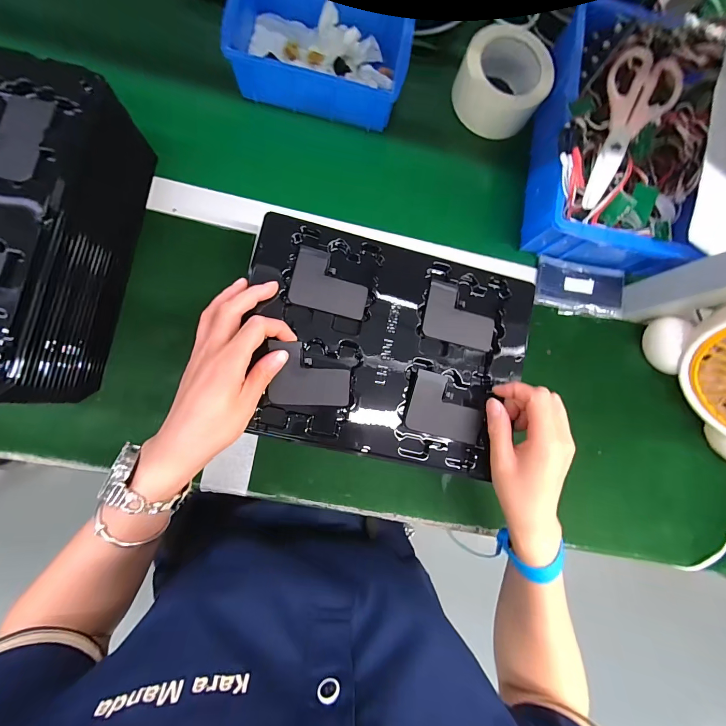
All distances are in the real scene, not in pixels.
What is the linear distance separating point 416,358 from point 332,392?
0.295 ft

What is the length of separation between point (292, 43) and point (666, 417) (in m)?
0.668

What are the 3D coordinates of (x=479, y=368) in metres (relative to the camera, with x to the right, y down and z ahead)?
(0.120, 0.006, 0.349)

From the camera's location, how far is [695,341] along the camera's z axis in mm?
384

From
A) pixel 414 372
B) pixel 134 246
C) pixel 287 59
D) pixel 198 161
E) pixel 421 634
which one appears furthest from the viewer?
pixel 198 161

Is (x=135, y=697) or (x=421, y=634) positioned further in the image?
(x=421, y=634)

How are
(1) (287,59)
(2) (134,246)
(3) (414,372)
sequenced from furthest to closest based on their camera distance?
(1) (287,59)
(2) (134,246)
(3) (414,372)

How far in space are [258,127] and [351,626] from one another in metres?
0.587

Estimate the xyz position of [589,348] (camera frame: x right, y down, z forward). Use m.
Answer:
(0.292, -0.018, 0.437)

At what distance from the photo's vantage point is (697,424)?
1.437 ft

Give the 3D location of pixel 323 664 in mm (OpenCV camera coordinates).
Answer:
(-22, 173, 194)

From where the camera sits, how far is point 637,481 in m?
0.429

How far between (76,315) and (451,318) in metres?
0.364

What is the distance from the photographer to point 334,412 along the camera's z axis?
0.327 m

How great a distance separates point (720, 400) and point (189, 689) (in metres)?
0.614

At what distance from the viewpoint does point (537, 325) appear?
1.432 feet

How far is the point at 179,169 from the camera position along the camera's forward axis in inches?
18.13

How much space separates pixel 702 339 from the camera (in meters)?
0.376

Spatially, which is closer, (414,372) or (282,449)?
(414,372)

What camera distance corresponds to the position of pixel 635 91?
14.64 inches

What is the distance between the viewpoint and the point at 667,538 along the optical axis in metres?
0.429

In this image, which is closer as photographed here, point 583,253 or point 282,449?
point 282,449

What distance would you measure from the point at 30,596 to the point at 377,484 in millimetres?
313
